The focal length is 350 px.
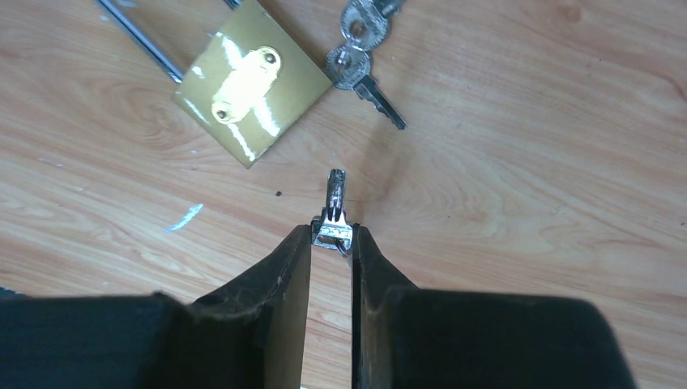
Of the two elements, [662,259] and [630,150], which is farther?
[662,259]

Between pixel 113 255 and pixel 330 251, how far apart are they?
0.14 m

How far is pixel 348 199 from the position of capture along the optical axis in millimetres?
174

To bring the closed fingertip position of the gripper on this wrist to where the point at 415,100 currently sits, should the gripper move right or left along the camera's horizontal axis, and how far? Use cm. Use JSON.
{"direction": "right", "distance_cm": 3.8}

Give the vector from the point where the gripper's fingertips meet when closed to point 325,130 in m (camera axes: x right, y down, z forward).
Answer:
(-0.001, -0.046, 0.010)

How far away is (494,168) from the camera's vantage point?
0.16 m

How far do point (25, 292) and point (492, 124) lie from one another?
1.037 ft

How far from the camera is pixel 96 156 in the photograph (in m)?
0.18

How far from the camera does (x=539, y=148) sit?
150 millimetres

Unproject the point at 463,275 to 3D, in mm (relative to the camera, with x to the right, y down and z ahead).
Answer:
(66, 45, 185)

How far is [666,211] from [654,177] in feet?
0.06

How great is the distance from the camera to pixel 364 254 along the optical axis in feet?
0.35

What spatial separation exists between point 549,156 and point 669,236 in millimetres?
72

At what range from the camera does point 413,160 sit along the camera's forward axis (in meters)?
0.16

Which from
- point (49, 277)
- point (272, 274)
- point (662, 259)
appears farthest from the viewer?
point (49, 277)

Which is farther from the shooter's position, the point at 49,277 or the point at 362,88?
the point at 49,277

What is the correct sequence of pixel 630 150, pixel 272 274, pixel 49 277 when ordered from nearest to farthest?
1. pixel 272 274
2. pixel 630 150
3. pixel 49 277

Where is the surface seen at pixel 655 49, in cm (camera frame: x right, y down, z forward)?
(11.7, -5.3, 12.8)

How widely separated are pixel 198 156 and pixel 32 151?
9.7cm

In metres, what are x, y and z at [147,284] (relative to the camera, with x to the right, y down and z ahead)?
(-0.123, 0.059, 0.221)

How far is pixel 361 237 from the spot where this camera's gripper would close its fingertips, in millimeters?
30

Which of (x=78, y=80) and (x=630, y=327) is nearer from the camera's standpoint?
(x=78, y=80)

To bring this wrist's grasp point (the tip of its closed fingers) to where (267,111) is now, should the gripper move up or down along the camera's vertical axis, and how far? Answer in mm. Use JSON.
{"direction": "up", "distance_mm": 51}

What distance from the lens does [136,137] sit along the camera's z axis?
6.86 inches

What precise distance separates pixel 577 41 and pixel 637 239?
0.10m

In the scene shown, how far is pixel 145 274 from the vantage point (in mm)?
217

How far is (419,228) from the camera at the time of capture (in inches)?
6.94
